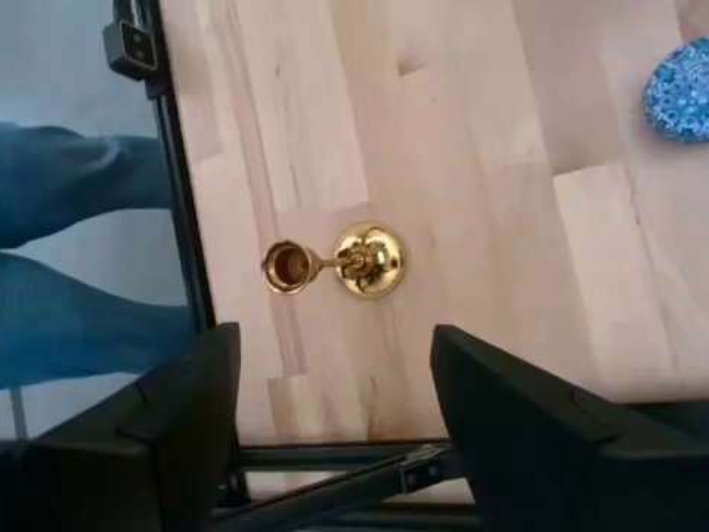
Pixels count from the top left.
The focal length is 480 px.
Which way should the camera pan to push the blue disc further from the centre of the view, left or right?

Left

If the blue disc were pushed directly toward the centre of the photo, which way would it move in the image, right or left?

Left

